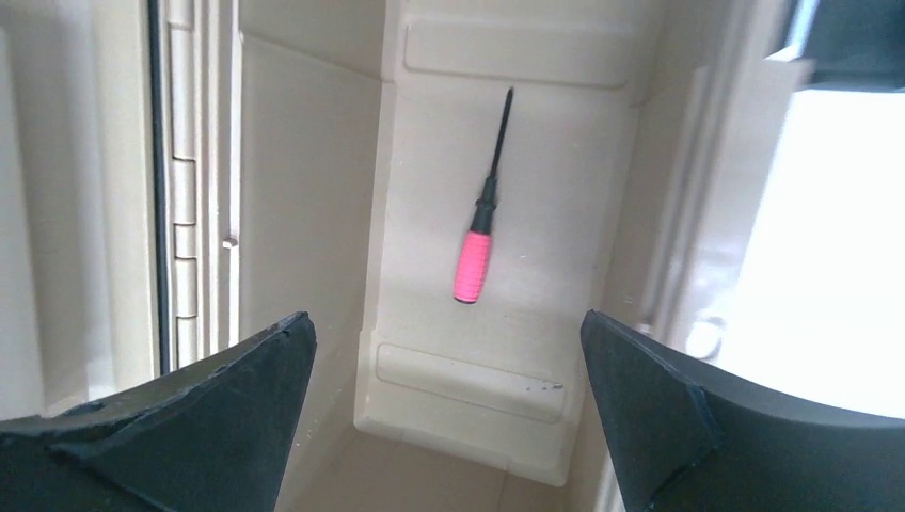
[INFO] lateral correction for the screwdriver seen at (473, 267): right
[INFO] fingertip plane to the screwdriver seen at (473, 267): 0.139 m
